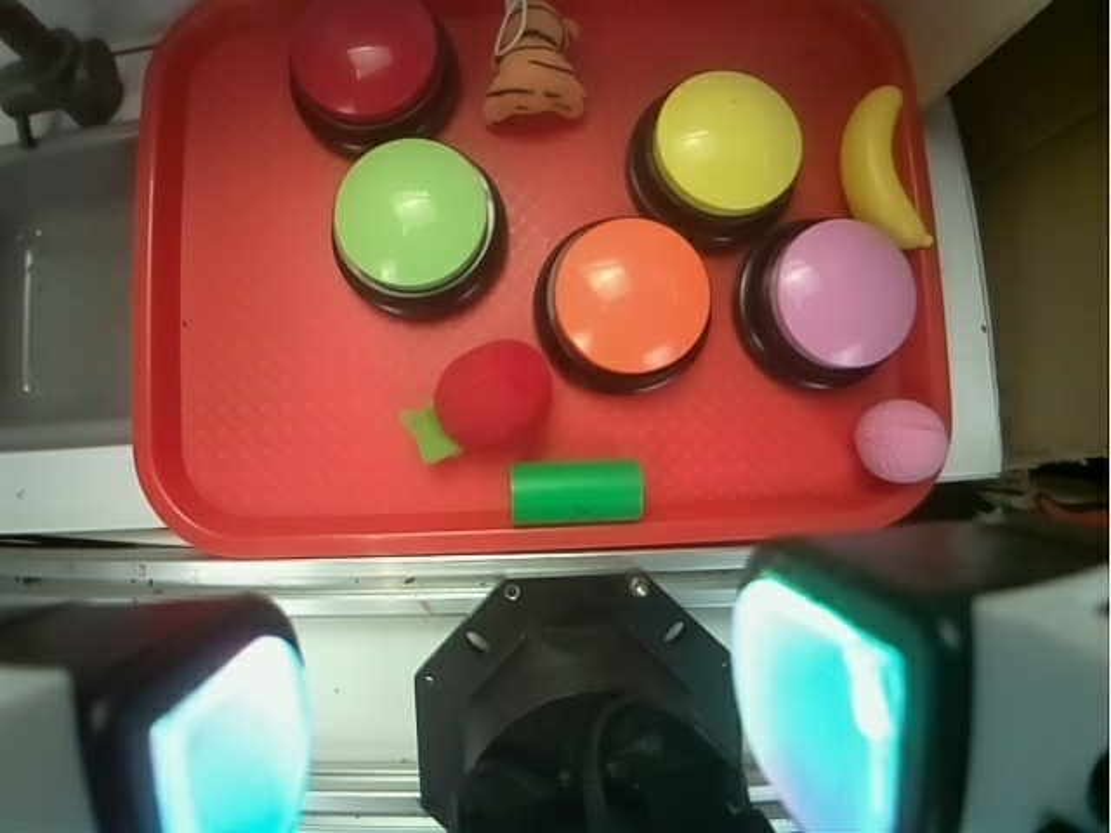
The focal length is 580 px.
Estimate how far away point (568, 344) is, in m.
0.258
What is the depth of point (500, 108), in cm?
28.2
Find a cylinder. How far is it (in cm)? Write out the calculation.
Pixel: (577, 491)
Edge pixels: (510, 495), (644, 491)
Apparent size = √((644 - 510)² + (495 - 491)²) = 134 px
Physical size ≈ 6.2 cm
Depth = focal length · physical size / apparent size = 580 · 6.2 / 134 = 26.8 cm
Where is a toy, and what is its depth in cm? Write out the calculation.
Pixel: (495, 391)
Edge pixels: (413, 435), (548, 368)
Apparent size = √((548 - 413)² + (435 - 368)²) = 151 px
Physical size ≈ 6.9 cm
Depth = focal length · physical size / apparent size = 580 · 6.9 / 151 = 26.5 cm
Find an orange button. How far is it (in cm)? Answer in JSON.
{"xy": [625, 301], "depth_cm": 25.4}
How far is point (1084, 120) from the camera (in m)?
0.244
